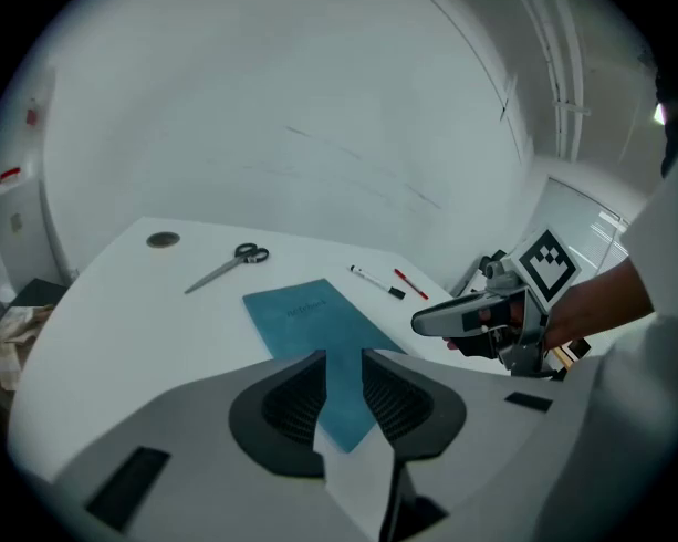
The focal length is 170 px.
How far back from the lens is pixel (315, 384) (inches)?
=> 3.7 inches
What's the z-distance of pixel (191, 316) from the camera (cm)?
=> 16.0 centimeters
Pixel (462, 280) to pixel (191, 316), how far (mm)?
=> 2371 millimeters
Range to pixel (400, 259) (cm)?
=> 66.5 centimeters
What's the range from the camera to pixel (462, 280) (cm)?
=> 179.3 centimeters
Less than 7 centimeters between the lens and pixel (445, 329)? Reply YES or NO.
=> NO
